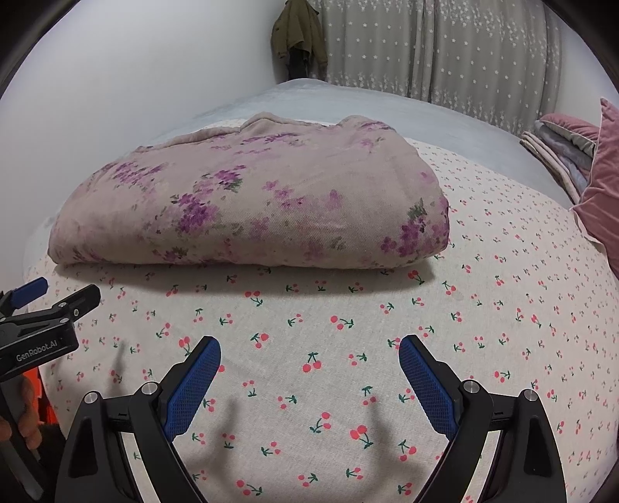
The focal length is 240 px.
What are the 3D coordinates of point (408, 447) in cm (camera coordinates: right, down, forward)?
(6.6, 12.2, 11.9)

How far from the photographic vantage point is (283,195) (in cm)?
17.5

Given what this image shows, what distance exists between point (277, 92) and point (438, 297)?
1.277m

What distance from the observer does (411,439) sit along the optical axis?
4.80 inches

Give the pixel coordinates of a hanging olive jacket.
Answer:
(298,35)

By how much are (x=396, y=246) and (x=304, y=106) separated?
0.809 meters

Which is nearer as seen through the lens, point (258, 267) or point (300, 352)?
point (300, 352)

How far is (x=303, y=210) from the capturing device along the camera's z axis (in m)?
0.173

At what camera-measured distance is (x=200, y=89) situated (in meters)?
1.092

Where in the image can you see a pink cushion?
(599, 185)

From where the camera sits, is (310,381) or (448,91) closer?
(310,381)

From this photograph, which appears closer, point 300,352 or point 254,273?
point 300,352

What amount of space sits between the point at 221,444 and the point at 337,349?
113 millimetres

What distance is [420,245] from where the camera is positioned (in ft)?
0.591

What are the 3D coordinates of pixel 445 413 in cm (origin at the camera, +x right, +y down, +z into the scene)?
(4.8, 5.2, 6.4)

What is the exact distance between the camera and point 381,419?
0.442 feet

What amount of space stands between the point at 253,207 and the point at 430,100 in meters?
2.248

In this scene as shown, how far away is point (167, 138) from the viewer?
0.573m

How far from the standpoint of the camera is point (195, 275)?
223 millimetres
